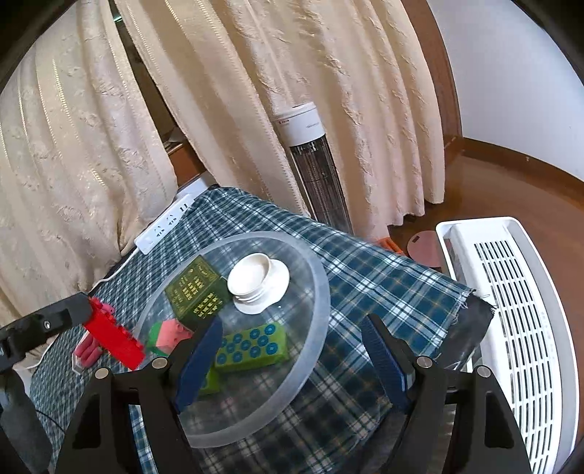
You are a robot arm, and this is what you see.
does the camera sit more than 0.4 m from point [449, 276]
=> No.
How far into the scene is the red brick seen at [113, 337], counting from the camera in metres? No need to be exact.
=> 0.12 m.
Depth check: is point [151, 136] in front of the dark green box seen at [197, 292] from the camera's point of view?
=> No.
For my depth test, please say which of point [308, 104] and point [158, 352] is the farther object.
=> Point [308, 104].
What's the depth of point [356, 142] in this frame in metres? No need to be exact.
=> 0.70 m.
Of the two, point [414, 203] and point [334, 159], which is closest to the camera?
=> Point [334, 159].
